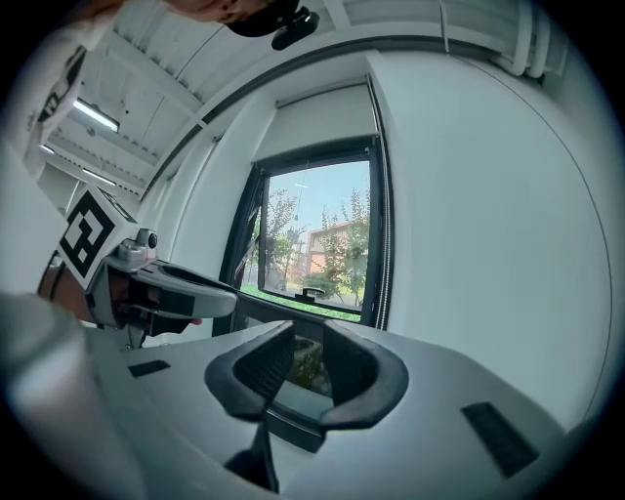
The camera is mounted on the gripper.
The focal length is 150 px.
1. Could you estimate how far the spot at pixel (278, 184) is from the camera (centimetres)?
It's 90.1 cm away.
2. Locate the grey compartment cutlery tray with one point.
I can't see the grey compartment cutlery tray here.
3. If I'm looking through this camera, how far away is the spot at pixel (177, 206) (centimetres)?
About 109.7 cm from the camera.
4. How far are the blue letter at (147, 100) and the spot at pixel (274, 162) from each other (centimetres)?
I'd need a view that shows the blue letter, and this one doesn't.
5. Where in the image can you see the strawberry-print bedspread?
I can't see the strawberry-print bedspread here.
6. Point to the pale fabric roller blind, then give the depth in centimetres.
(327, 113), 72.4 cm
